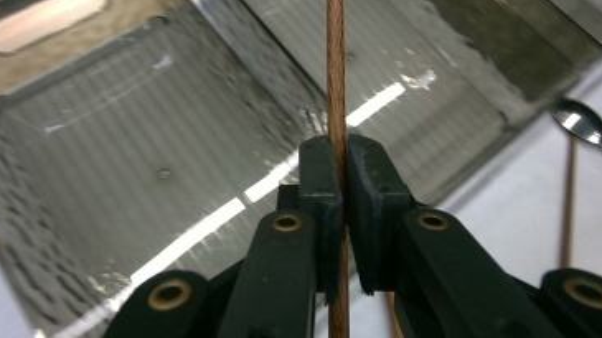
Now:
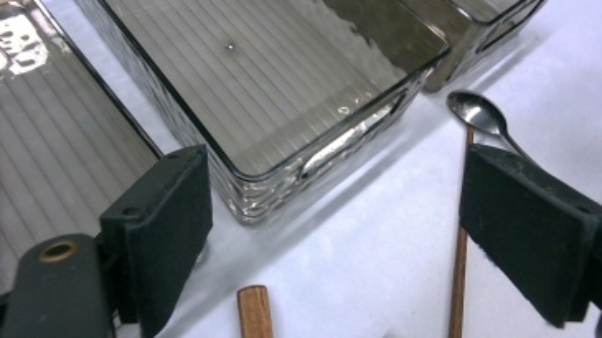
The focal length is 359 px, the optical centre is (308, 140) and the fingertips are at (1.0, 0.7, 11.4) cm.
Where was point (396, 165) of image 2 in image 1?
[505, 173]
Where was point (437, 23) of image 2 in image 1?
[560, 44]
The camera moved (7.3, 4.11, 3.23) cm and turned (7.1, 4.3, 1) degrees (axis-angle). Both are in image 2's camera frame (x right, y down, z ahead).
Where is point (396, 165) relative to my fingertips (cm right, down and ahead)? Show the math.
Same point in image 1: (505, 173)
Lens distortion: small
Corrected for the turn = (505, 173) rotated by (-7.1, -4.3, -1) degrees = (475, 213)
Shift in x = 475 − 396 = 79 px
Pixels from centre = 475 − 308 = 167 px
Depth = (focal length × move right − pixels from centre × move ahead) / shift = (359 × 7.3 − 167 × 3.23) / 79 = (2620.7 − 539.41) / 79 = 2081.29 / 79 = 26.3 cm
Right of the camera = (x − centre x) × depth / focal length = (396 − 308) × 26.3 / 359 = 6.4 cm
Down from the camera = (y − centre y) × depth / focal length = (165 − 140) × 26.3 / 359 = 1.8 cm
Offset = (right, down, depth) − fingertips = (6.4, 1.8, 26.3) − (1.0, 0.7, 11.4) = (5.4, 1.1, 14.9) cm
Between the fingers? no
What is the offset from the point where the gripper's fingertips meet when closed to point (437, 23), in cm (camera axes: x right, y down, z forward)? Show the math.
Same point in image 1: (560, 44)
Lens distortion: small
Corrected for the turn = (560, 44) rotated by (-7.1, -4.3, -1) degrees = (515, 90)
Shift in x = 515 − 437 = 78 px
Pixels from centre = 515 − 308 = 207 px
Depth = (focal length × move right − pixels from centre × move ahead) / shift = (359 × 7.3 − 207 × 3.23) / 78 = (2620.7 − 668.61) / 78 = 1952.09 / 78 = 25.0 cm
Right of the camera = (x − centre x) × depth / focal length = (437 − 308) × 25.0 / 359 = 9.0 cm
Down from the camera = (y − centre y) × depth / focal length = (23 − 140) × 25.0 / 359 = -8.1 cm
Offset = (right, down, depth) − fingertips = (9.0, -8.1, 25.0) − (1.0, 0.7, 11.4) = (8.0, -8.8, 13.6) cm
Between the fingers? no
